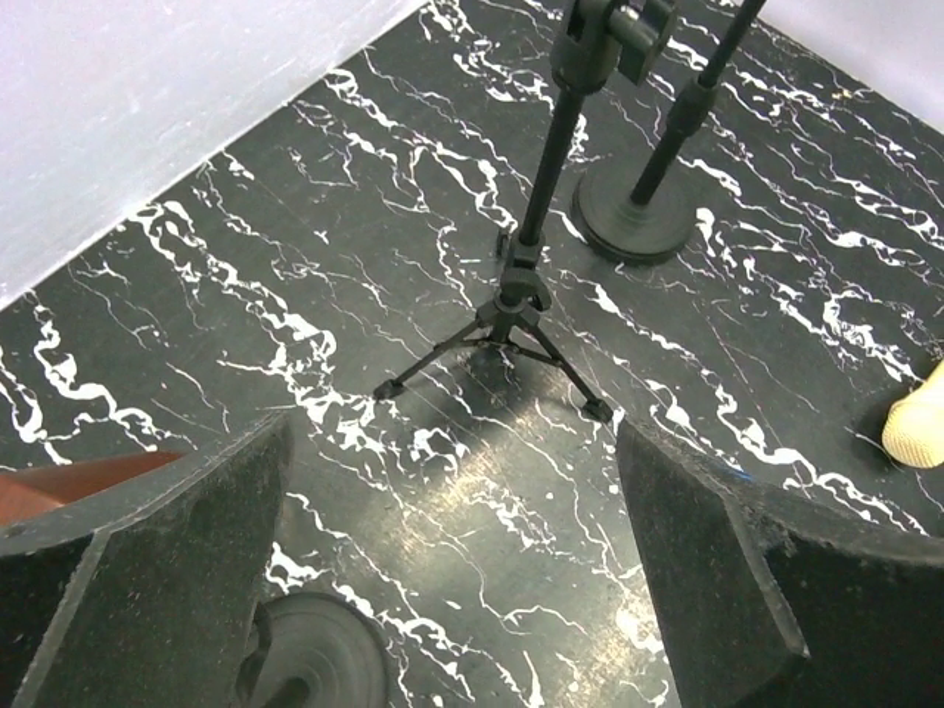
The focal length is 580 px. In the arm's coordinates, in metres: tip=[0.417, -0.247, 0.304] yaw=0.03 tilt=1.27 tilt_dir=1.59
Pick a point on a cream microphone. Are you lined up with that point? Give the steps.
Cream microphone: pixel (912, 438)
Going straight down, the gripper lands at: (434, 536)
Offset right in the picture ~ 0.350 m
Offset up in the picture ~ 0.070 m
Picture right, in the arm's axes = (cos(yaw), sin(yaw)) = (cos(0.03), sin(0.03)) = (1.000, 0.030)
Picture up, in the arm's axes = (-sin(yaw), cos(yaw)) = (-0.030, 1.000)
Move = offset right * picture right + offset up * picture up = 0.350 * (1.000, 0.030) + 0.070 * (-0.030, 1.000) = (0.348, 0.081) m
New position = tip + move = (0.417, -0.247) + (0.348, 0.081) = (0.765, -0.166) m
Distance to move = sqrt(0.348**2 + 0.081**2) = 0.357 m
Lined up (within 0.02 m)? 0.357 >= 0.02, so no
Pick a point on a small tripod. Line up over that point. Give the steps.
Small tripod: pixel (605, 33)
Going straight down, the gripper lands at: (434, 536)
Offset right in the picture ~ 0.046 m
Offset up in the picture ~ 0.124 m
Picture right, in the arm's axes = (cos(yaw), sin(yaw)) = (cos(0.03), sin(0.03)) = (1.000, 0.030)
Picture up, in the arm's axes = (-sin(yaw), cos(yaw)) = (-0.030, 1.000)
Move = offset right * picture right + offset up * picture up = 0.046 * (1.000, 0.030) + 0.124 * (-0.030, 1.000) = (0.042, 0.125) m
New position = tip + move = (0.417, -0.247) + (0.042, 0.125) = (0.459, -0.122) m
Distance to move = sqrt(0.042**2 + 0.125**2) = 0.132 m
Lined up before moving (within 0.02 m)? 0.132 >= 0.02, so no
